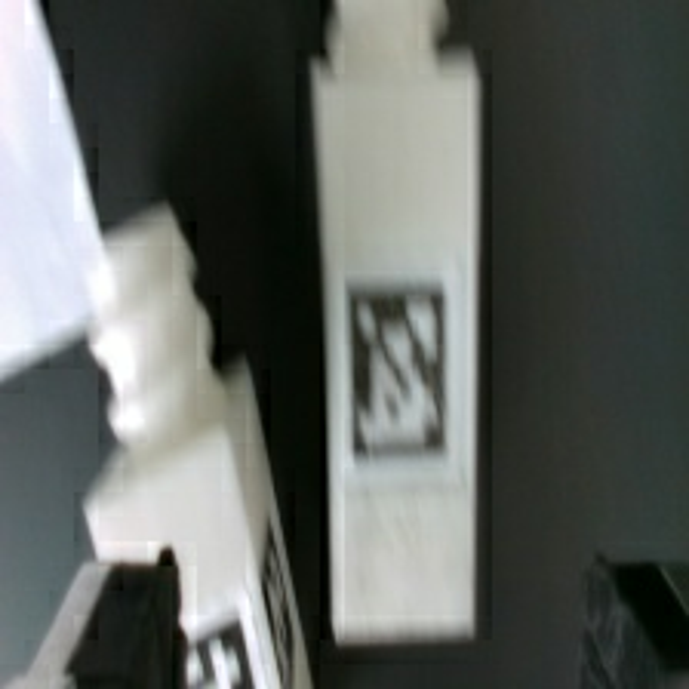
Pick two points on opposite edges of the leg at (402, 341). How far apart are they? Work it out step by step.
Physical span ≈ 3.1 cm
Edges: (327, 341), (475, 341)
Span in pixels = 475 − 327 = 148 px
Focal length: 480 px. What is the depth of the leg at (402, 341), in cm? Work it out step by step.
Distance = focal length × physical span / span in pixels = 480 × 3.1 / 148 = 10.1 cm
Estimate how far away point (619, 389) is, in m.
0.138
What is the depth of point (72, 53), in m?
0.115
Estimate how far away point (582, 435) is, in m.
0.139
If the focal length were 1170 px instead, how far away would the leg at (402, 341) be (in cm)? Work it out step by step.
Distance = focal length × physical span / span in pixels = 1170 × 3.1 / 148 = 24.5 cm
